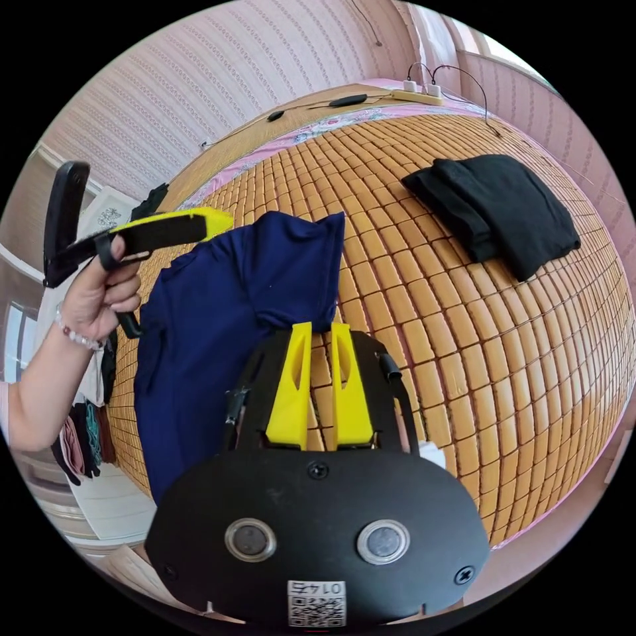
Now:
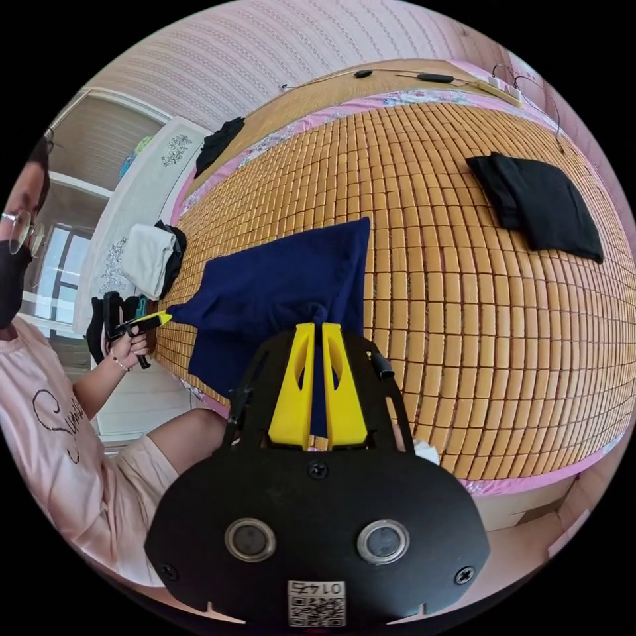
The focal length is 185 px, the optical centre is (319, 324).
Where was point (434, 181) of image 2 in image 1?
[367, 222]
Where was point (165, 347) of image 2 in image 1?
[123, 458]
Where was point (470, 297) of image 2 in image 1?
[456, 390]
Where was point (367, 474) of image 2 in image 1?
on the gripper
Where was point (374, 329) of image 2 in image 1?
hidden
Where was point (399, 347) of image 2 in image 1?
hidden
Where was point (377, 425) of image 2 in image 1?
on the gripper
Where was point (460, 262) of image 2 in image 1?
[431, 341]
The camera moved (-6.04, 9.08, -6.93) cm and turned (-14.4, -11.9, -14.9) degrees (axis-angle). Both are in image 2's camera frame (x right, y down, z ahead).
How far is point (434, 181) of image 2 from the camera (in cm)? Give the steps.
Same point in image 1: (367, 222)
Lens distortion: too large to triangulate
Estimated depth ≈ 21.6 cm
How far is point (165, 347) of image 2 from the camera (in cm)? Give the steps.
Same point in image 1: (123, 458)
Lens distortion: too large to triangulate
Estimated depth ≈ 60.9 cm
